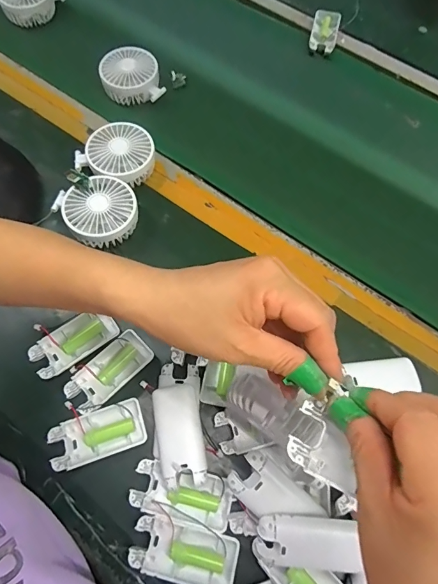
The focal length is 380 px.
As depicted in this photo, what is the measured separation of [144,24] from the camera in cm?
66.3

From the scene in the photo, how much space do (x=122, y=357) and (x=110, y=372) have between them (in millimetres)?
19

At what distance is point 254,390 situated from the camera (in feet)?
1.066

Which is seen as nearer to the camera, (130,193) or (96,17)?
(130,193)

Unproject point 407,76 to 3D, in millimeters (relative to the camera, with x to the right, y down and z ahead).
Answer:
(319, -367, 651)

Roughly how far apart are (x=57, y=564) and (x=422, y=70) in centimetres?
83.6

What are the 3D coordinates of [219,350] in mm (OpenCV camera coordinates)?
(0, 33, 222)

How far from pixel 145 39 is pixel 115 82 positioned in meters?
0.184

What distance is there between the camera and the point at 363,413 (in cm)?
21.6

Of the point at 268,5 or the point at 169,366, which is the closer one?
the point at 169,366

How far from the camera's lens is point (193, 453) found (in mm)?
368

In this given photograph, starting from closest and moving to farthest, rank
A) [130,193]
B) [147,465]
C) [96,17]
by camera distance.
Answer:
1. [147,465]
2. [130,193]
3. [96,17]

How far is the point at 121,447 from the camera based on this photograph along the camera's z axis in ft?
1.246

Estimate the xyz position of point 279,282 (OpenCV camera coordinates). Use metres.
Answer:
(0.033, -0.005, 0.213)

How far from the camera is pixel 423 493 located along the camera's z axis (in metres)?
0.168

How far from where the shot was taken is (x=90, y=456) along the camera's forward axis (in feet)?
1.252

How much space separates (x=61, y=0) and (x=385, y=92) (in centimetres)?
57.2

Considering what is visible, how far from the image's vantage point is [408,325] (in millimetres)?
467

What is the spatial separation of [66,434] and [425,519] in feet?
1.089

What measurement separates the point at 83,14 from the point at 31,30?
0.311 feet

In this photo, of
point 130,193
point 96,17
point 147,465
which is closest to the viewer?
point 147,465

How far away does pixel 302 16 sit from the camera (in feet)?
2.246

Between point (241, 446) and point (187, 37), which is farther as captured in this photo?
point (187, 37)
